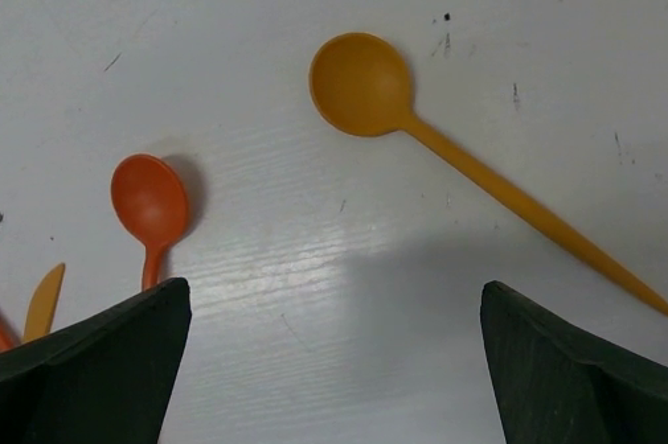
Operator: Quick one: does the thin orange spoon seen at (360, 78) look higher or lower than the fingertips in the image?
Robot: Higher.
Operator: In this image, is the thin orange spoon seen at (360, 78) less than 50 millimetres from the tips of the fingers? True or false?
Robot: False.
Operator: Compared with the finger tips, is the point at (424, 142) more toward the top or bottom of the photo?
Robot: Top.
